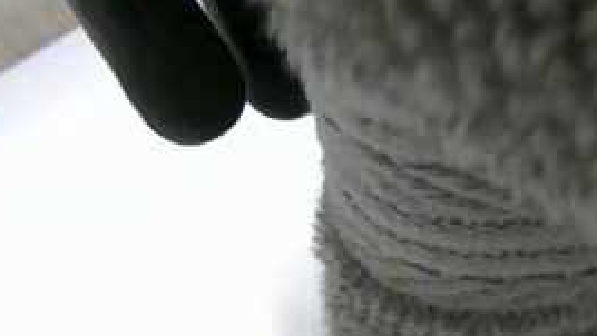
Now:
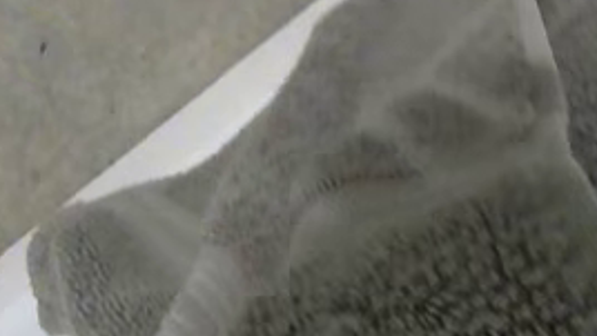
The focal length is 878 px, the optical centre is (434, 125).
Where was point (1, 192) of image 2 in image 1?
out of view
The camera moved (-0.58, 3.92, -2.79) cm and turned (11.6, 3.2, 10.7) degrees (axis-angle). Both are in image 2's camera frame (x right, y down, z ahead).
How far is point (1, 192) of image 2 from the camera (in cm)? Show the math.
Match in image 1: out of view, so can't triangulate
Depth by eye ≈ 64.3 cm
